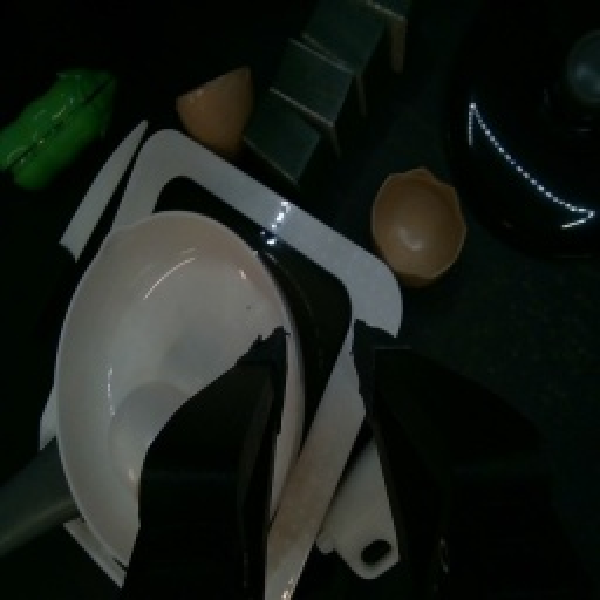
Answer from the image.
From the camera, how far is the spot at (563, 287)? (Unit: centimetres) Somewhere near 12.1 centimetres.
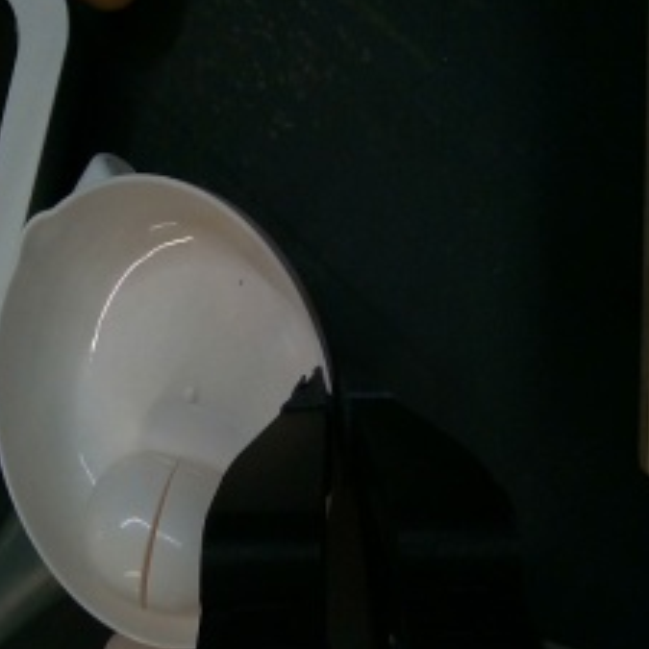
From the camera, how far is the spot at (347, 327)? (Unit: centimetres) Somewhere near 17.1 centimetres.
